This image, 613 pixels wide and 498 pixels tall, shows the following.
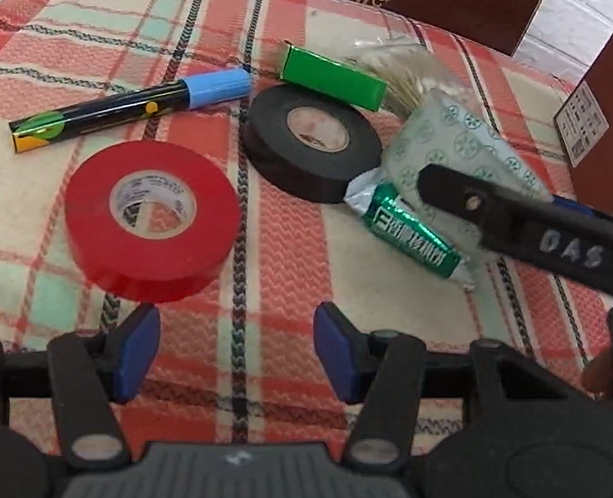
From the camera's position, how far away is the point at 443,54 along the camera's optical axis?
0.396 meters

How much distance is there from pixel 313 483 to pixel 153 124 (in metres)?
0.218

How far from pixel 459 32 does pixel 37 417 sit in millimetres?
517

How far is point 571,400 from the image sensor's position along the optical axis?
0.072 m

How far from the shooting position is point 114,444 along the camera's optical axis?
61 millimetres

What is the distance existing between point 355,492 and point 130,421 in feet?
0.378

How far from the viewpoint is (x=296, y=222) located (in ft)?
0.749

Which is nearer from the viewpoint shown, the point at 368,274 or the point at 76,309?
the point at 76,309

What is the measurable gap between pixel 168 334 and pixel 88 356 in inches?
3.43

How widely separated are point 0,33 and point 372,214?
263 mm

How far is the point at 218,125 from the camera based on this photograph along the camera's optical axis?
0.821 ft

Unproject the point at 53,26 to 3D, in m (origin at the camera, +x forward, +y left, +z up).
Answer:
(0.259, 0.168, 0.150)

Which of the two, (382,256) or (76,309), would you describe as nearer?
(76,309)

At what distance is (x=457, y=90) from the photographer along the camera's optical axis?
0.312m

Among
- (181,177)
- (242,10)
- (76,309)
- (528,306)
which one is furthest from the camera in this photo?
(242,10)

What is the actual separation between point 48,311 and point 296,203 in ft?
0.424

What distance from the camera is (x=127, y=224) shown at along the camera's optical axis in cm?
19.2

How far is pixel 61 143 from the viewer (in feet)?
0.678

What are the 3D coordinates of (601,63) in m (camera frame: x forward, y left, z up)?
(0.324, -0.263, 0.148)

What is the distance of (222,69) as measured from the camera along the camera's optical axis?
281 mm

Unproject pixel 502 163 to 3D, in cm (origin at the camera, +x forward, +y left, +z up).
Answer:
(19.9, -9.0, 3.6)

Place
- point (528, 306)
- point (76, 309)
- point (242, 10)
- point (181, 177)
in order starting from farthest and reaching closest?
point (242, 10)
point (528, 306)
point (181, 177)
point (76, 309)

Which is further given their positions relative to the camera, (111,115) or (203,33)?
(203,33)
